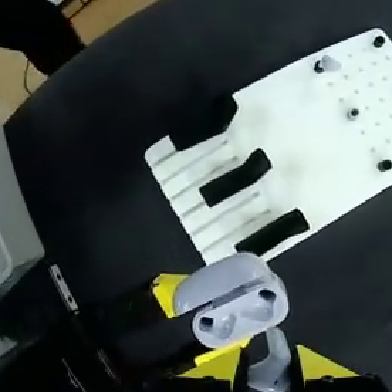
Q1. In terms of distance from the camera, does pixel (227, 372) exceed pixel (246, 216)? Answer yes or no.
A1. no

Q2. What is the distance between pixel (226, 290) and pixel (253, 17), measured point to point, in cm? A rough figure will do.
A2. roughly 31cm

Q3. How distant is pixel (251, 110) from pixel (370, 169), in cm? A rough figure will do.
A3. roughly 13cm

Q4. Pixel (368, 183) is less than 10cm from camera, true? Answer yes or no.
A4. no

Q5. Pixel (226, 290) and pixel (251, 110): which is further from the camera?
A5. pixel (251, 110)

